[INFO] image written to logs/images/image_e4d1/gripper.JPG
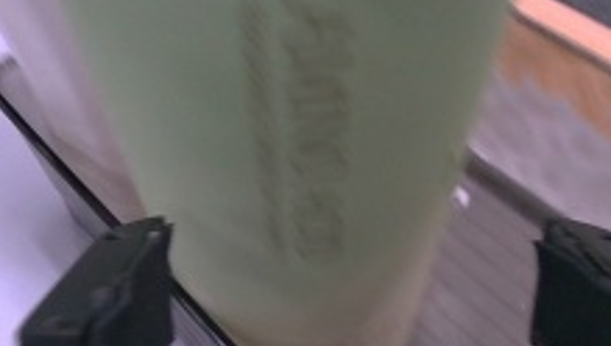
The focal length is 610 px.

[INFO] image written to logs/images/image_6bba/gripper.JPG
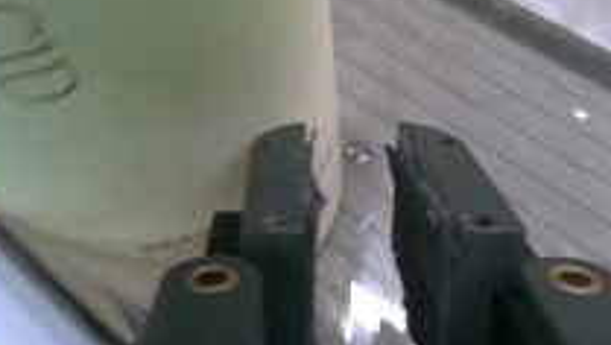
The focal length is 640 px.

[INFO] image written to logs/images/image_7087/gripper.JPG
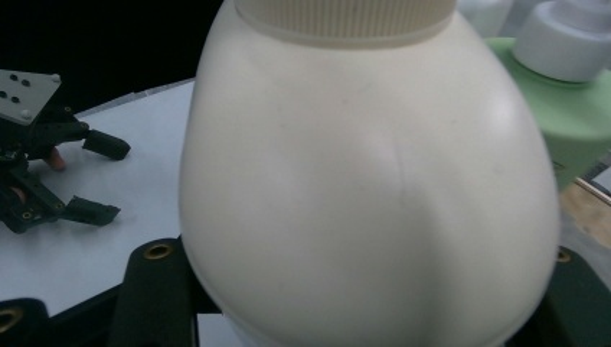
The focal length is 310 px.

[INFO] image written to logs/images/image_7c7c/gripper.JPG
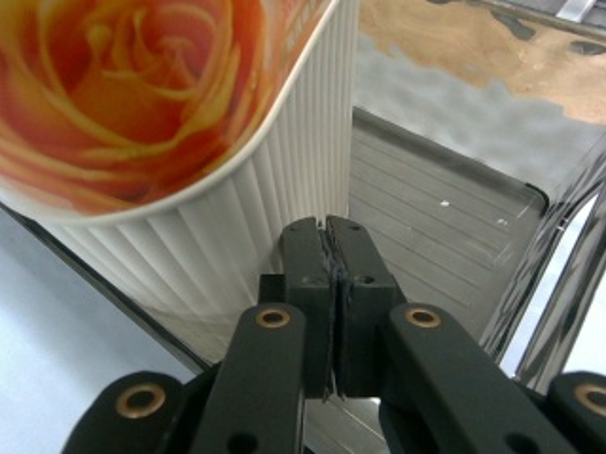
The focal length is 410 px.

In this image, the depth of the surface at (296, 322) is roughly 69 mm.
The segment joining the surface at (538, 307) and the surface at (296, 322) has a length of 136 mm.
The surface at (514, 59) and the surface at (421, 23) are 38 mm apart.
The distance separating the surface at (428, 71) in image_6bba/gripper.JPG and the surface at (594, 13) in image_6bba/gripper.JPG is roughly 51 mm.
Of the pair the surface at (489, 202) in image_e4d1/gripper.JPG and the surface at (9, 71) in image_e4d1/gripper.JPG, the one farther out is the surface at (489, 202) in image_e4d1/gripper.JPG.
